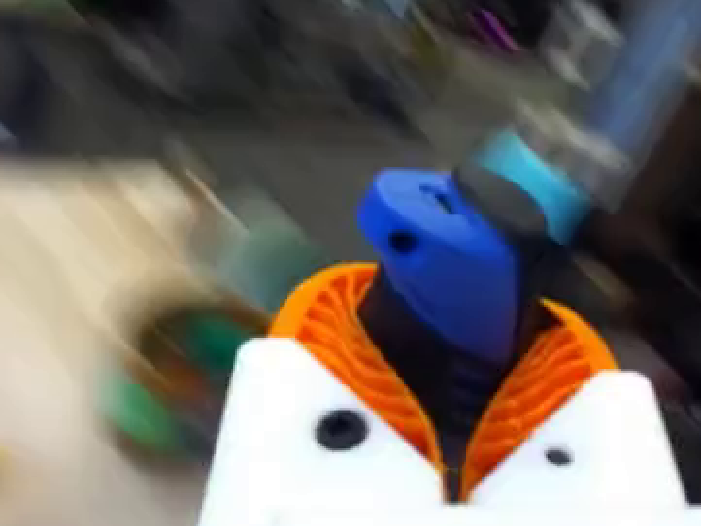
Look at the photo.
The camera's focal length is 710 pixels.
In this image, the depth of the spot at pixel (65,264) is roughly 81 cm.
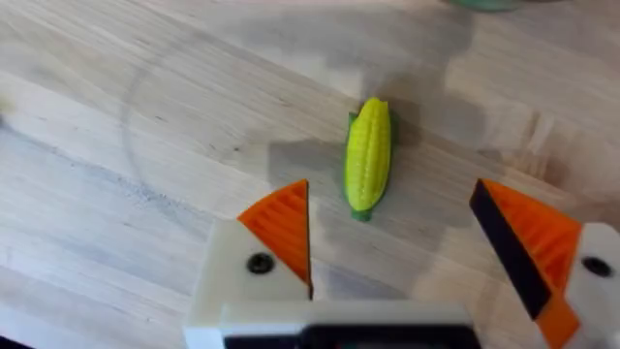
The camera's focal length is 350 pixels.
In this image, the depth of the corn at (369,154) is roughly 25 cm.
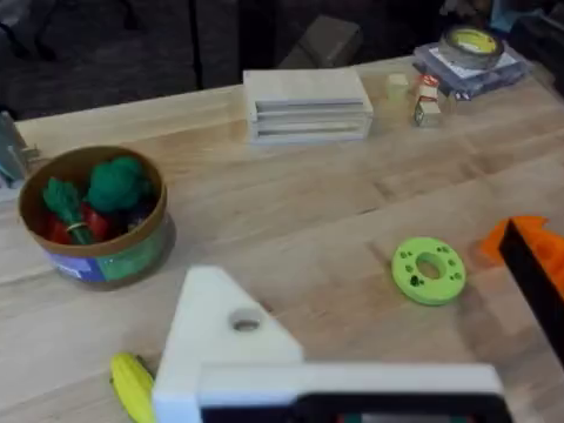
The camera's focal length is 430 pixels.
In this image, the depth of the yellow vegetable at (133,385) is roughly 40 cm.
